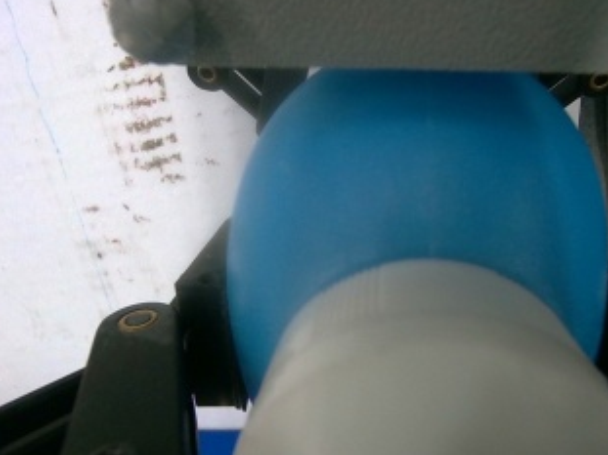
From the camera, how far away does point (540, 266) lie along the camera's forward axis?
0.069m

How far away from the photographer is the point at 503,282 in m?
0.063

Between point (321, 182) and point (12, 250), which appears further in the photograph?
point (12, 250)

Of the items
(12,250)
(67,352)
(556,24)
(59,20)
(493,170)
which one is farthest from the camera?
(67,352)

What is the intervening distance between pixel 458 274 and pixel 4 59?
0.948 ft

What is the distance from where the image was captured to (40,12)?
0.242 m

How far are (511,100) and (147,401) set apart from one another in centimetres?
7.8

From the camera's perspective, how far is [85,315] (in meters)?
0.311

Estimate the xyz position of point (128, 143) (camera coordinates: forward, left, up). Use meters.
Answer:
(0.259, 0.102, 0.049)

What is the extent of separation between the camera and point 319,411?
0.050m

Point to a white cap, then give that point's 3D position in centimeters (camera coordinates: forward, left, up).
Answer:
[440,372], at (4.8, -1.6, -1.7)

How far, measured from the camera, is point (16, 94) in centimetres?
26.1

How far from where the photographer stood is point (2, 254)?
11.97 inches

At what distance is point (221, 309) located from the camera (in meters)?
0.092

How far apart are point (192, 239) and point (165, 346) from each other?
7.91 inches

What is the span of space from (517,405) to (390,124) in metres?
0.048

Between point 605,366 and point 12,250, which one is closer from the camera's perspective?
point 605,366

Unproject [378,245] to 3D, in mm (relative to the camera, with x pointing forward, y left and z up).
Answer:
(72, -13, -3)
